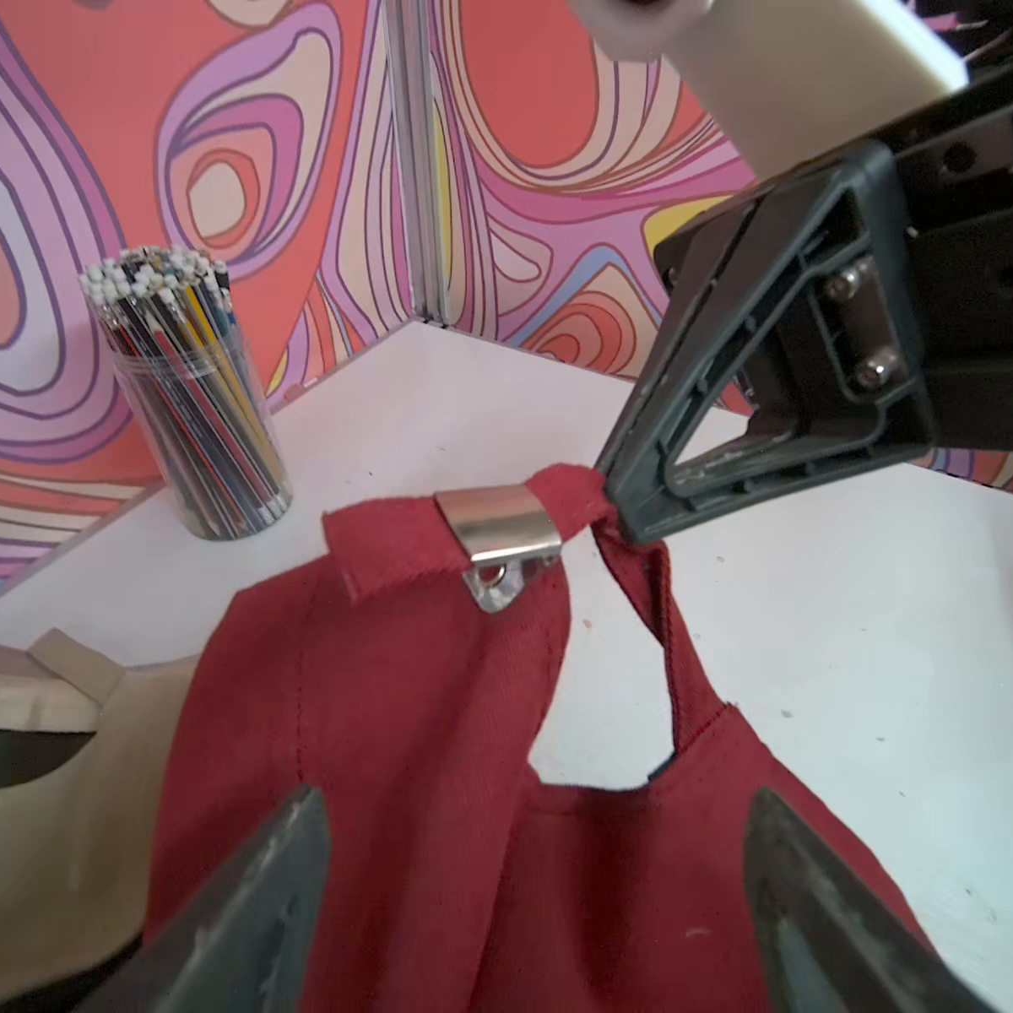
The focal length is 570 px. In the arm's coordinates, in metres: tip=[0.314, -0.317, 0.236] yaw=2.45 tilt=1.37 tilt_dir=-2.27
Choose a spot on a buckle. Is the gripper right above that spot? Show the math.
Buckle: at (504, 529)
Where the gripper would land: (525, 857)
Error right in the picture ≈ -0.005 m
Error up in the picture ≈ 0.031 m
Picture right, in the arm's axes = (cos(yaw), sin(yaw)) = (cos(2.45), sin(2.45)) = (-0.770, 0.638)
Picture up, in the arm's axes = (-sin(yaw), cos(yaw)) = (-0.638, -0.770)
Move = error right · picture right + error up · picture up = -0.005 · (-0.770, 0.638) + 0.031 · (-0.638, -0.770) = (-0.016, -0.027) m
New position = tip + move = (0.314, -0.317) + (-0.016, -0.027) = (0.298, -0.344) m
Length of the move = √((-0.016)² + (-0.027)²) = 0.031 m
Lined up (within 0.02 m)? 0.031 ≥ 0.02, so no
